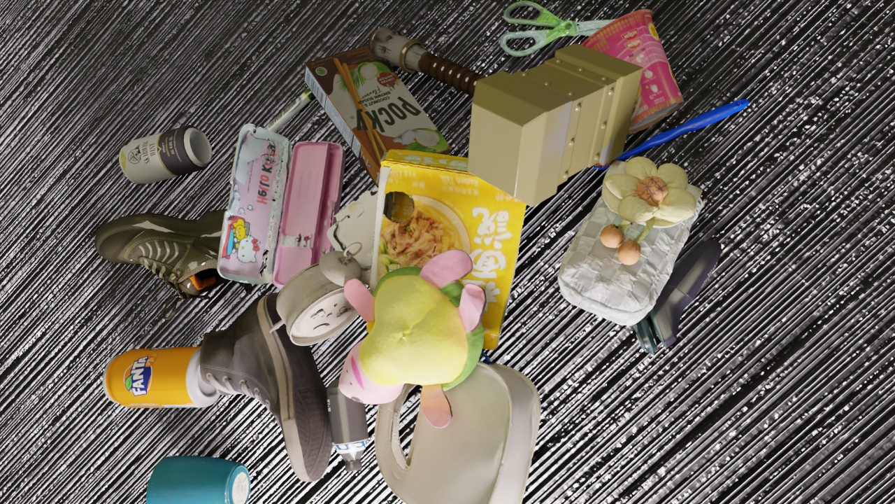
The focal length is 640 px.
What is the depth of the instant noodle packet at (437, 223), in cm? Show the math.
Endpoints: (389, 151), (494, 347)
True size ~ 25.5 cm
Size in pixels = sqrt((494 - 389)**2 + (347 - 151)**2) = 222 px
Distance from the camera = focal length * true size / size in pixels = 640 * 25.5 / 222 = 73.5 cm
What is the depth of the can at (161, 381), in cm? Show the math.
Endpoints: (105, 393), (216, 389)
True size ~ 14.8 cm
Size in pixels = sqrt((216 - 105)**2 + (393 - 389)**2) = 111 px
Distance from the camera = focal length * true size / size in pixels = 640 * 14.8 / 111 = 85.3 cm
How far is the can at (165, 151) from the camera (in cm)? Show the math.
Endpoints: (120, 167), (209, 142)
True size ~ 13.2 cm
Size in pixels = sqrt((209 - 120)**2 + (167 - 142)**2) = 92 px
Distance from the camera = focal length * true size / size in pixels = 640 * 13.2 / 92 = 91.8 cm
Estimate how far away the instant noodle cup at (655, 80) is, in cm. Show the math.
Endpoints: (613, 20), (664, 117)
True size ~ 12.4 cm
Size in pixels = sqrt((664 - 613)**2 + (117 - 20)**2) = 110 px
Distance from the camera = focal length * true size / size in pixels = 640 * 12.4 / 110 = 72.1 cm
